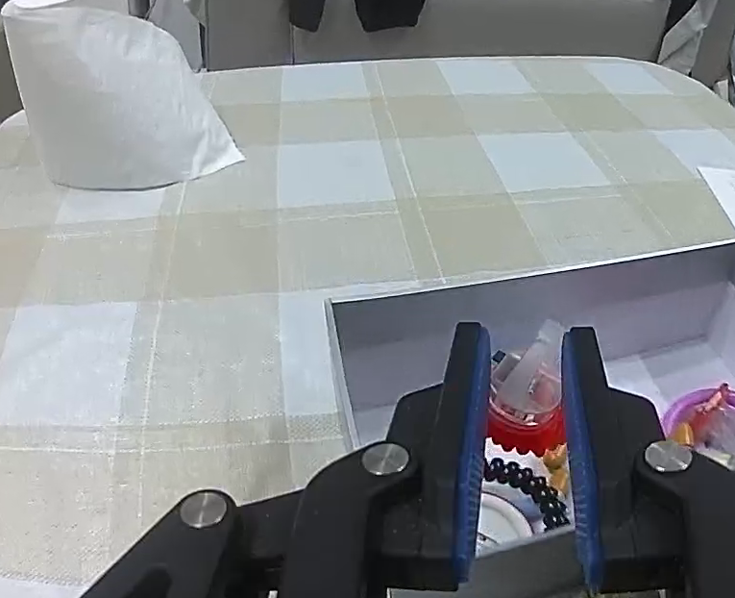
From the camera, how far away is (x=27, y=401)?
0.781ft

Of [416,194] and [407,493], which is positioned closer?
[407,493]

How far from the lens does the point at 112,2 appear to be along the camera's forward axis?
0.329m

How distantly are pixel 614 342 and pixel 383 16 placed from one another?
102.7cm

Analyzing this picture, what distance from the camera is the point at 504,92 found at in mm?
465

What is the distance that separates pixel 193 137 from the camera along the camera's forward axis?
367 mm

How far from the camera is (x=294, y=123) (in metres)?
0.421

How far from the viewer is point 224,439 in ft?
0.757

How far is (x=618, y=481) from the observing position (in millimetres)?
76

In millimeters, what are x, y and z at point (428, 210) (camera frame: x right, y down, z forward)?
(35, -52, 342)

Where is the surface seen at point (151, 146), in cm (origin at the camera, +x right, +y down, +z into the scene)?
(-14.1, -8.9, 35.0)

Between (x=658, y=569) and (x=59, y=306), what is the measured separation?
0.972 ft

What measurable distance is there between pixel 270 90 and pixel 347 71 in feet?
0.250

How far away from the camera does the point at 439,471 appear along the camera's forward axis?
0.081 meters

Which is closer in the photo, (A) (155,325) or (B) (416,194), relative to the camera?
(A) (155,325)

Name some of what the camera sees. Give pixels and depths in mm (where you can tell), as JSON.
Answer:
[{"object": "paper roll", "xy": [108, 85], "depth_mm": 327}, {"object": "grey box", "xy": [377, 373], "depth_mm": 224}, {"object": "small red clip", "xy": [523, 416], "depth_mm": 122}, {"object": "purple band", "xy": [713, 407]}, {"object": "sofa", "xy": [473, 8], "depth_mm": 1100}]

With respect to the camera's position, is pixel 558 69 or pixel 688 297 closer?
pixel 688 297

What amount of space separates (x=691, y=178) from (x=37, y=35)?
451mm
